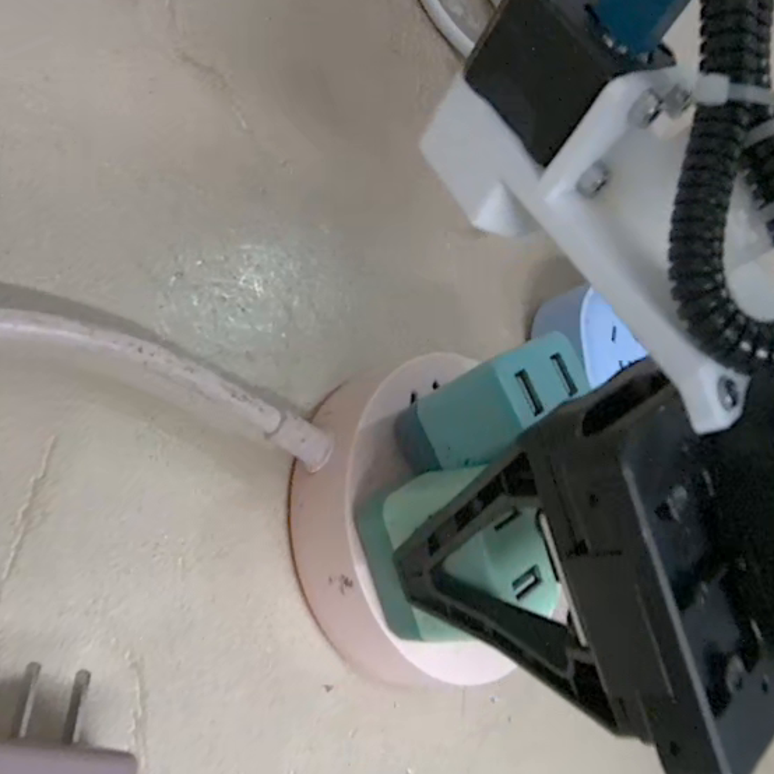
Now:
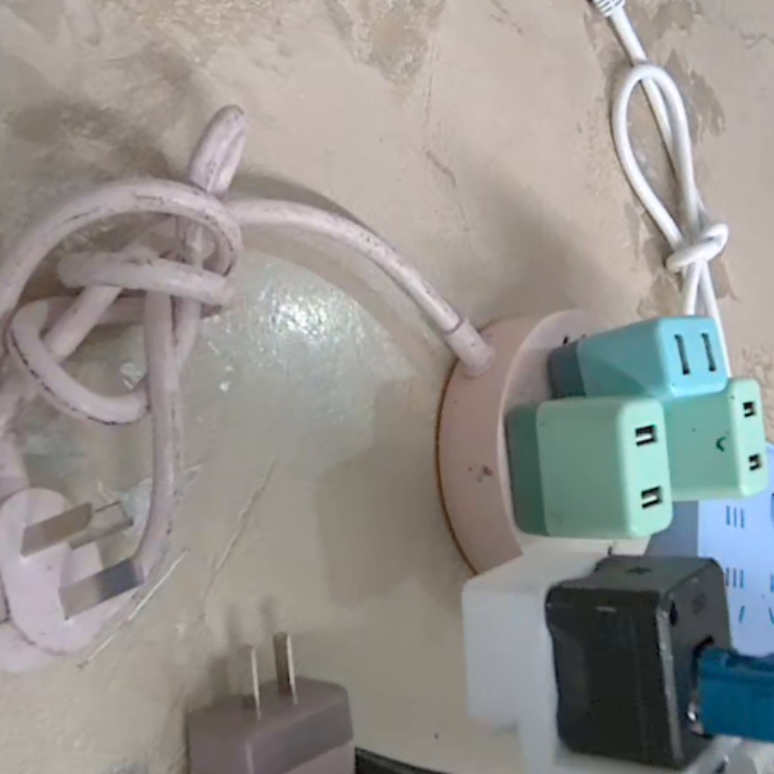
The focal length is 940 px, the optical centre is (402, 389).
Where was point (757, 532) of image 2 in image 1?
hidden
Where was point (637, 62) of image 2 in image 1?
out of view
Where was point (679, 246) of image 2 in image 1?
hidden
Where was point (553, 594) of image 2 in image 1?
moved
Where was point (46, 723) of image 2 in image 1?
out of view
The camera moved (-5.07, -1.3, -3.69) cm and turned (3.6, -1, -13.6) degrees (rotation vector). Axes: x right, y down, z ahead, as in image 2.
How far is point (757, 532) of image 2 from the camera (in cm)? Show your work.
Match in image 1: hidden, so can't triangulate
Depth by eye ≈ 42.7 cm
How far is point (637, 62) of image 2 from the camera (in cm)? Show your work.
Match in image 1: out of view, so can't triangulate
Depth by eye ≈ 43.5 cm
